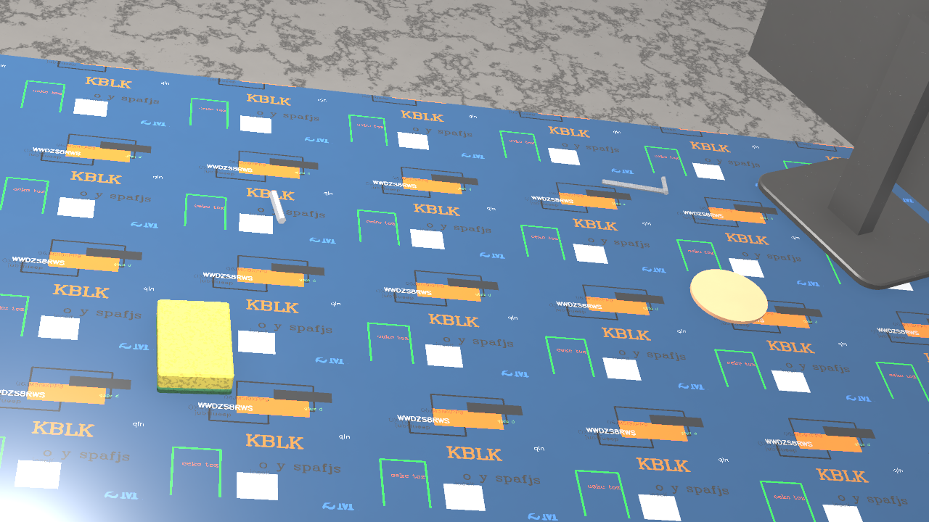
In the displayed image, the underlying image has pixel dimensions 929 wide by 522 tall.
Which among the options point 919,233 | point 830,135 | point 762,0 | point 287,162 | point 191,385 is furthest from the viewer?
point 762,0

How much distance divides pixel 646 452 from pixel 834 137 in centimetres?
243.0

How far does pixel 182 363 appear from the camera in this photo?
136.8 cm

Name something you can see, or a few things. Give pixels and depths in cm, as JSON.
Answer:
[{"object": "sponge", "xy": [194, 347], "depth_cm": 138.7}]

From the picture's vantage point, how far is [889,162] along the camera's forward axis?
171.6cm

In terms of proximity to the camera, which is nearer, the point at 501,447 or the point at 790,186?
the point at 501,447

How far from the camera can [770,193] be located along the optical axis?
1.814m

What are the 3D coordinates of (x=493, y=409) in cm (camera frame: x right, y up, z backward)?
(2.8, -14.2, -143.8)

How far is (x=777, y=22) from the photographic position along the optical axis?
1863mm

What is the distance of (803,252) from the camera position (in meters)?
1.747

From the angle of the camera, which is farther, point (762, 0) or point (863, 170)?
point (762, 0)

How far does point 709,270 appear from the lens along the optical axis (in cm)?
167.5

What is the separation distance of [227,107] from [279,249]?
0.257 metres

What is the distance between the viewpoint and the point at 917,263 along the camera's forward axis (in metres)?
1.758

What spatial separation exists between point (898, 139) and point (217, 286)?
0.778m

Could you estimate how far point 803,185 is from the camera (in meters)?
1.840

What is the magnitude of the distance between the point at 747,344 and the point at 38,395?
725 millimetres

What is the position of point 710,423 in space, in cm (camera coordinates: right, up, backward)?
(24.3, -16.0, -148.6)
